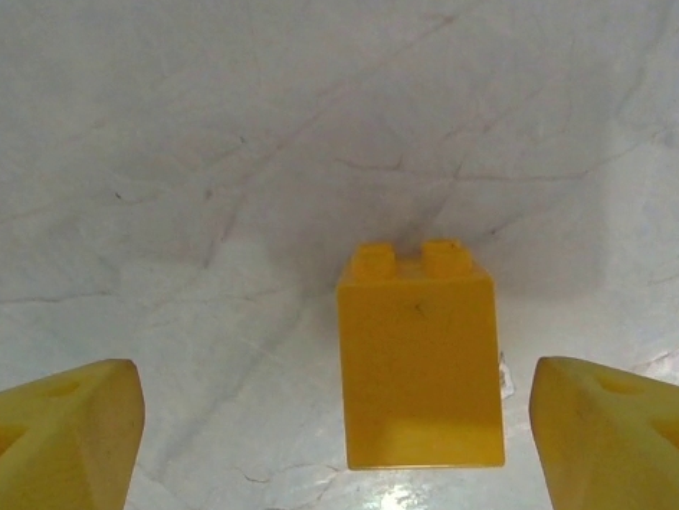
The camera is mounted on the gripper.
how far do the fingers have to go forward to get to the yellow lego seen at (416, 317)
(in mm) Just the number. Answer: 21
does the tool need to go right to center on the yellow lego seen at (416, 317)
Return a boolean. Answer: True
